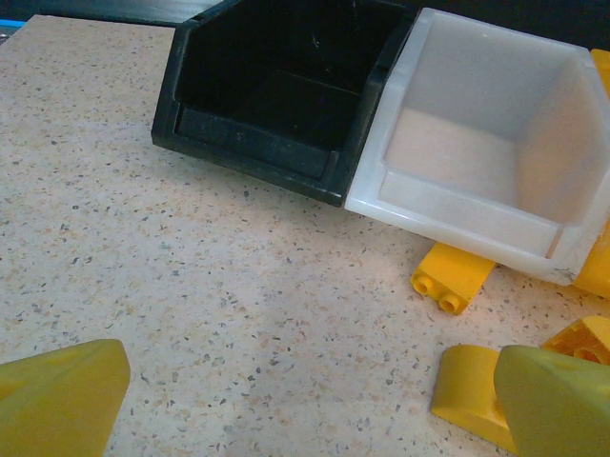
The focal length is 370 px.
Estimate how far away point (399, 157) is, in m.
0.28
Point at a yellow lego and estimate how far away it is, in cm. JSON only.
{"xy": [450, 275], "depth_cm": 19.5}
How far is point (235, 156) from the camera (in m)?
0.21
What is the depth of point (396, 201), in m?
0.20
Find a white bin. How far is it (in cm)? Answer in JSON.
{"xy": [486, 159], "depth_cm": 29.2}
